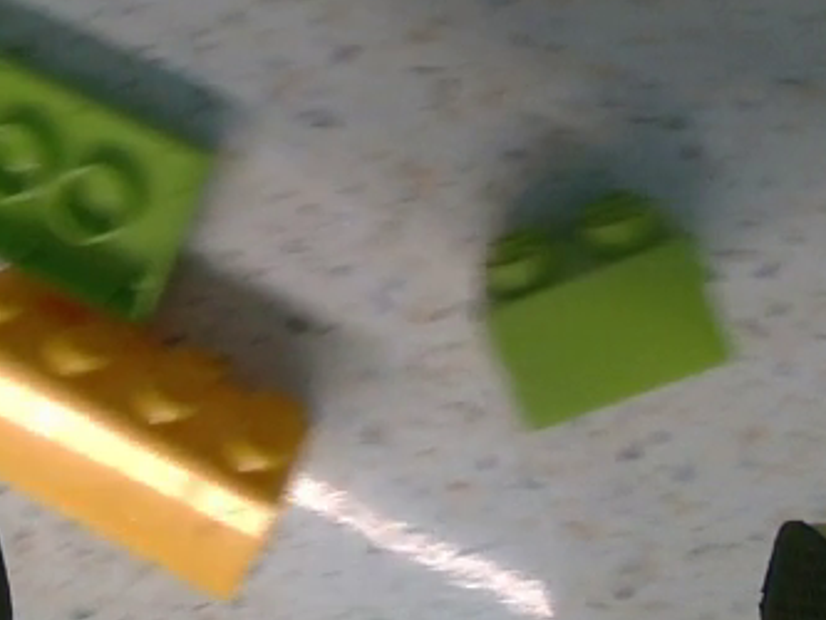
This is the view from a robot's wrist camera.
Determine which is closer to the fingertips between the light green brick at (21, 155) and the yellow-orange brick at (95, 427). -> yellow-orange brick
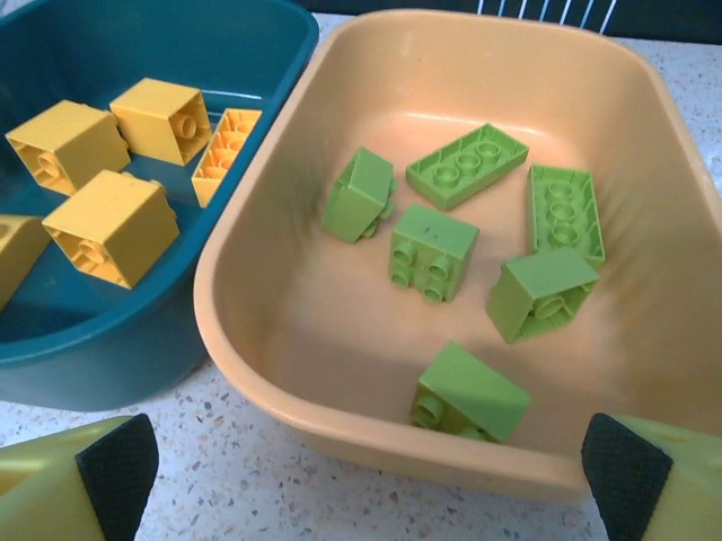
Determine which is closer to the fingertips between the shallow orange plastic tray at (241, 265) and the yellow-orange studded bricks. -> shallow orange plastic tray
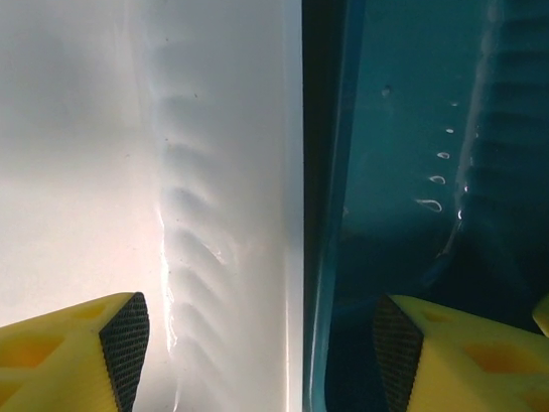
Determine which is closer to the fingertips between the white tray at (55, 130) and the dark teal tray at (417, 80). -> white tray
